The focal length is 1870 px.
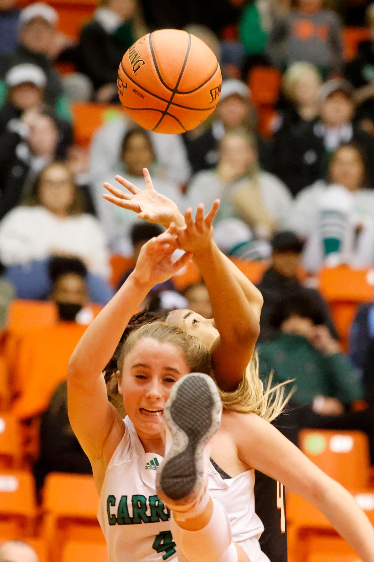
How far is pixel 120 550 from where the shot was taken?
550cm

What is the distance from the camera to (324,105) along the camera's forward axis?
17.6m

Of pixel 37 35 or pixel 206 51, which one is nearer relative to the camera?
pixel 206 51

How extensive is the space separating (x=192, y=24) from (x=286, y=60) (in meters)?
1.20

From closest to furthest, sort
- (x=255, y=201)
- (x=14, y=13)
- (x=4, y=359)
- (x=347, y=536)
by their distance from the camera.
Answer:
(x=347, y=536) < (x=4, y=359) < (x=255, y=201) < (x=14, y=13)

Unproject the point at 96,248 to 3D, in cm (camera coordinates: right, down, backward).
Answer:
(-69, -25, -1440)

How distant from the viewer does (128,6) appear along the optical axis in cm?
1924

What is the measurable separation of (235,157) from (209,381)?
1090 centimetres

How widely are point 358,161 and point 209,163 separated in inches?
80.2

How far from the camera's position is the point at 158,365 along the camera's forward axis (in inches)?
216

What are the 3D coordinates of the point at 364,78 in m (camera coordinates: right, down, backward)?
(1.93, -2.20, -20.38)

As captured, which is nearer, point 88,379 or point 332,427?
point 88,379

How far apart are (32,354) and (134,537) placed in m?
6.09

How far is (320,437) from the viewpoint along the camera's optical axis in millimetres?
10682

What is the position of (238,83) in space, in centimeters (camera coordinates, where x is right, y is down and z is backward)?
(49, -188, -1781)

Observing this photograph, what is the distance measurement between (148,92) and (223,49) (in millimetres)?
13867

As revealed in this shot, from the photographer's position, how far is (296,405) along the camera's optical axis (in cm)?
1059

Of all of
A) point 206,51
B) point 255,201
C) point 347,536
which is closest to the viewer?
point 347,536

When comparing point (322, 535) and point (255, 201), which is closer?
point (322, 535)

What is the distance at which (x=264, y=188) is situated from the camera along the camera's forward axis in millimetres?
15911

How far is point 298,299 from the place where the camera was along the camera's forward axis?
1242 centimetres

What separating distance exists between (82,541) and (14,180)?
625cm

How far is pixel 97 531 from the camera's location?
9583mm
